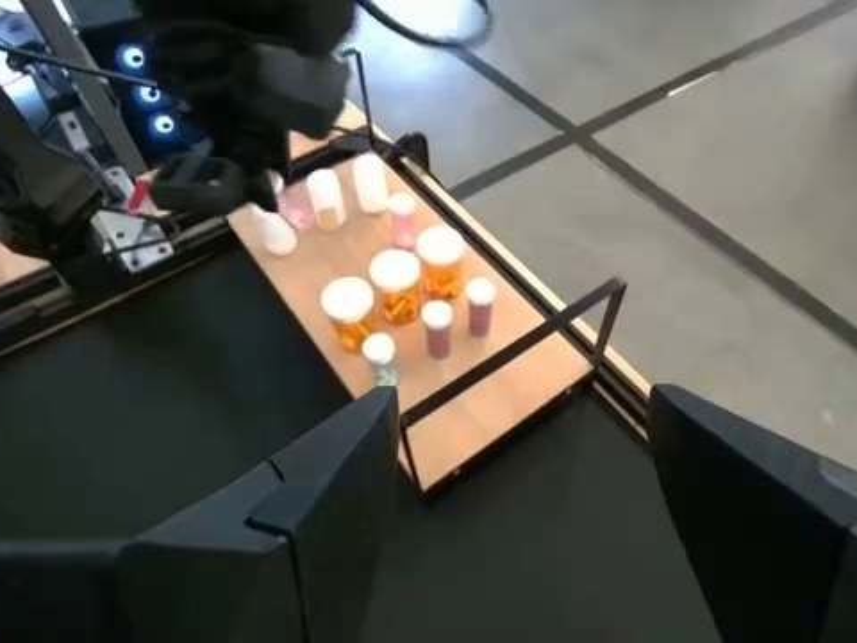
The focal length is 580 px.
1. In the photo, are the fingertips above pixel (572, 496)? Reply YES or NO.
YES
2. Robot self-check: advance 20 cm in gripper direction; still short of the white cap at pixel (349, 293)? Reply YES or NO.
YES
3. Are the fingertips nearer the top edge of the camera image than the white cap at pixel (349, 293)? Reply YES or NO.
NO
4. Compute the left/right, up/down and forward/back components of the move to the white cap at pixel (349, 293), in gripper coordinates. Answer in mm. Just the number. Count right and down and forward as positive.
(-130, 103, 396)
